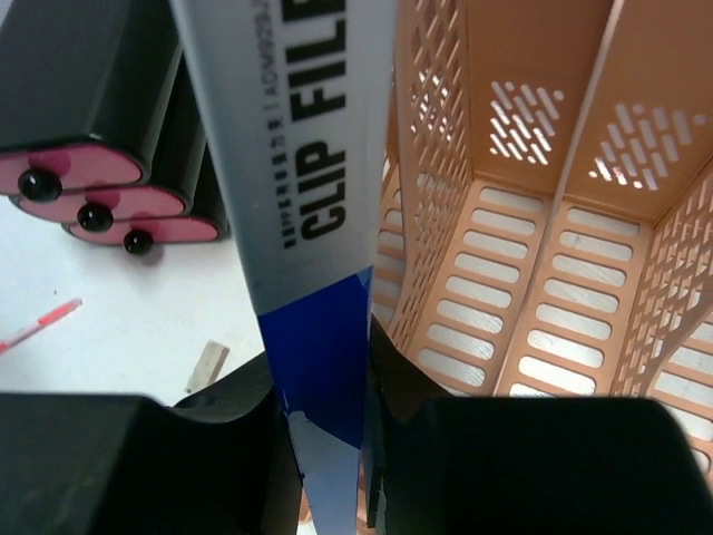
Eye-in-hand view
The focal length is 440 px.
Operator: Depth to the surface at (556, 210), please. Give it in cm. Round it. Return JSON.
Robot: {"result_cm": 37}
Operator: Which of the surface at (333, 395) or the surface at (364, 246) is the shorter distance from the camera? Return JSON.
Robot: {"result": "surface at (364, 246)"}
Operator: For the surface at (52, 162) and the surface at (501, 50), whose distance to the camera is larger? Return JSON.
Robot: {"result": "surface at (52, 162)"}
